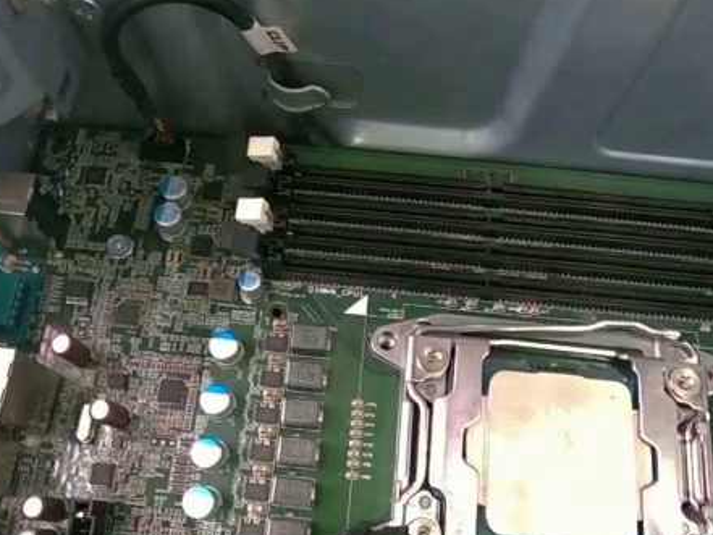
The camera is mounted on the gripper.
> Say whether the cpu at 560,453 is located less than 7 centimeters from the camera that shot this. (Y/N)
N
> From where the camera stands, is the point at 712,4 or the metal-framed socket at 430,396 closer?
the point at 712,4
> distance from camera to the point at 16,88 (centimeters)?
about 14.5 centimeters
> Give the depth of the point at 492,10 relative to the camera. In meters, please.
about 0.157 meters
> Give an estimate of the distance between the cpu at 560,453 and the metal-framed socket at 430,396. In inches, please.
about 1.4 inches
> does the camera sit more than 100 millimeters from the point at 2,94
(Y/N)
Y
